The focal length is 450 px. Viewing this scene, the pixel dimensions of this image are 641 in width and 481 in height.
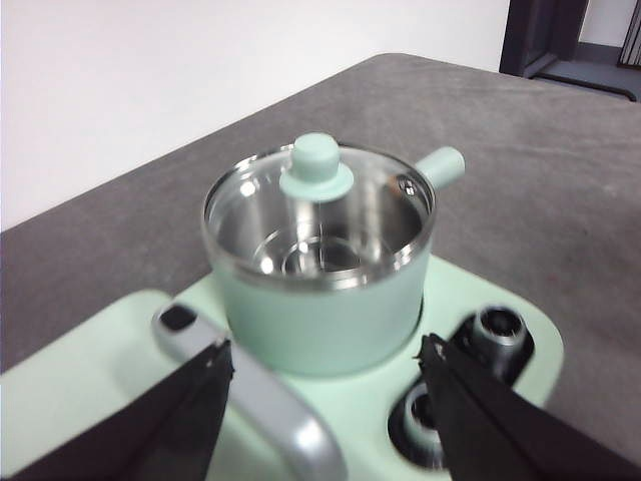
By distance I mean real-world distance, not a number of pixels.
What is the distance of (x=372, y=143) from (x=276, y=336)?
446 mm

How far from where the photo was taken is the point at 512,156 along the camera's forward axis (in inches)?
24.47

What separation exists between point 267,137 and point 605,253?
0.48m

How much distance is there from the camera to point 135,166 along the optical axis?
0.65 m

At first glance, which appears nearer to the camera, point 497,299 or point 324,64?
point 497,299

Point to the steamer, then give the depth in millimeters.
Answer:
(322, 311), 266 millimeters

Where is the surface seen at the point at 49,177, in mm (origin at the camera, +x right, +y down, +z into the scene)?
(-349, -79, 573)

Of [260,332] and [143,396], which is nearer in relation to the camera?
[143,396]

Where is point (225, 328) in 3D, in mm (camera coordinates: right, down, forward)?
(-77, 66, 346)

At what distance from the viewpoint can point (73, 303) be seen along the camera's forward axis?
453 mm

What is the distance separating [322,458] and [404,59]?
88.4cm

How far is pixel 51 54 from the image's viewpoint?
1.713 feet

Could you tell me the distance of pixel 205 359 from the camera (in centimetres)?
10.5

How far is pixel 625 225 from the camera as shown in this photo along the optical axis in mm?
499

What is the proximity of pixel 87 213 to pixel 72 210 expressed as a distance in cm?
2.4

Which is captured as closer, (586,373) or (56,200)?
(586,373)

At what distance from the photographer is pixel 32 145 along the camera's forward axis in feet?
1.79

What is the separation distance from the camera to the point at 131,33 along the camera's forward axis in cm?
57.9
